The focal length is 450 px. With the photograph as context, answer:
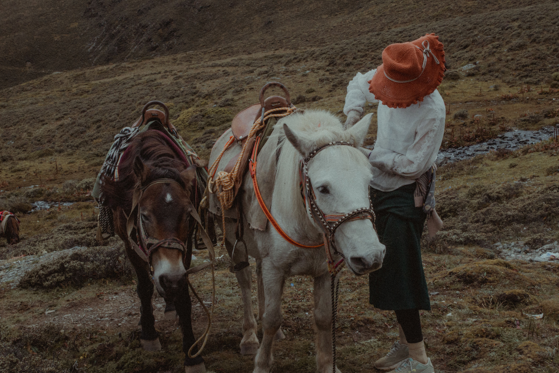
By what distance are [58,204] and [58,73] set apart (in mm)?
53554

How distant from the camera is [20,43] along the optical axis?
79538 millimetres

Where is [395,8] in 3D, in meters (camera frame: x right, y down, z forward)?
(12.45, -19.07, 47.78)

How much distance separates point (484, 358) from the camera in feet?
11.5

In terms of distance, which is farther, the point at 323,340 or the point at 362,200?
the point at 323,340

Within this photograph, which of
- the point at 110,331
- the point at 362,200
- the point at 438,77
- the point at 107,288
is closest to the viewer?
the point at 362,200

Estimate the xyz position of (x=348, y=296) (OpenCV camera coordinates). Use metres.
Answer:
(0.81, 1.26, 5.25)

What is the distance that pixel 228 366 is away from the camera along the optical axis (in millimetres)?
3987

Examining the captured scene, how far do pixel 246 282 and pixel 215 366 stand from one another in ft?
2.69

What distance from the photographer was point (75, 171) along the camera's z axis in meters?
21.9

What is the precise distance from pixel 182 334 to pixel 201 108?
23.5 m

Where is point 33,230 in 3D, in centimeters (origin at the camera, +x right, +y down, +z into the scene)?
(-708, 127, 1357)

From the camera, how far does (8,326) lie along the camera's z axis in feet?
16.3

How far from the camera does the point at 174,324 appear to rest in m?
4.97

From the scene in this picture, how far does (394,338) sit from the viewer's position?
13.7 feet

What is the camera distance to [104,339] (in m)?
4.61

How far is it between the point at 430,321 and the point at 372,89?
2444mm

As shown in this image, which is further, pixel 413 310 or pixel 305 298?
pixel 305 298

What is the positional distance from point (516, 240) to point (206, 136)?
54.4 ft

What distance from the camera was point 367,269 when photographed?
2360 mm

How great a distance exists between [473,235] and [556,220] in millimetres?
1318

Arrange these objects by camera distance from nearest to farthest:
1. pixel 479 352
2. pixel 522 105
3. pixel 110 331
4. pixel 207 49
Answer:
pixel 479 352 → pixel 110 331 → pixel 522 105 → pixel 207 49
